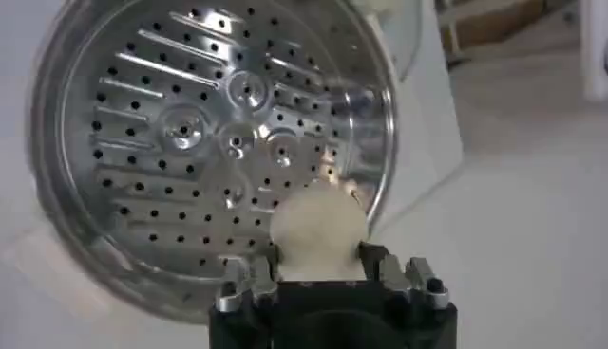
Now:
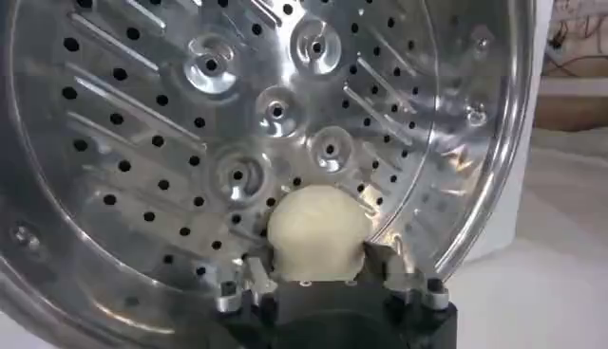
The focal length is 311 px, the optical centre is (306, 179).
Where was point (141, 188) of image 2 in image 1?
[169, 223]
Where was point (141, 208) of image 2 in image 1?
[174, 235]
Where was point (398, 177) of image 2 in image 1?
[337, 150]
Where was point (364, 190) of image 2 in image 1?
[316, 168]
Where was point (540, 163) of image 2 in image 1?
[480, 78]
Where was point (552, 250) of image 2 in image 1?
[496, 154]
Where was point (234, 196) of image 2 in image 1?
[228, 206]
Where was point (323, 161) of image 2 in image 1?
[279, 161]
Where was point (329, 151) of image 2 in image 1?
[281, 152]
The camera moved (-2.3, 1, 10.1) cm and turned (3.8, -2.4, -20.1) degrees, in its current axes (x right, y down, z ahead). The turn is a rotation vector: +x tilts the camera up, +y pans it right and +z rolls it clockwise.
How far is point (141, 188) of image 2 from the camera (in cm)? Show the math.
In image 1: (169, 223)
Lens distortion: small
With the camera's turn undone = (169, 223) rotated by (-3.8, 2.4, 20.1) degrees = (173, 196)
Disparity in x = 173 − 141 = 32 px
Pixels from centre = 173 − 306 = -133 px
Depth = (focal length × move right − pixels from centre × move ahead) / disparity = (311 × (-2.3) − (-133) × 10.1) / 32 = (-715.3 − (-1343.3)) / 32 = 628 / 32 = 19.6 cm
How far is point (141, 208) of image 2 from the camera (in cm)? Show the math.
In image 1: (174, 235)
Lens distortion: small
With the camera's turn undone = (174, 235) rotated by (-3.8, 2.4, 20.1) degrees = (173, 209)
Disparity in x = 173 − 141 = 32 px
Pixels from centre = 173 − 306 = -133 px
Depth = (focal length × move right − pixels from centre × move ahead) / disparity = (311 × (-2.3) − (-133) × 10.1) / 32 = (-715.3 − (-1343.3)) / 32 = 628 / 32 = 19.6 cm
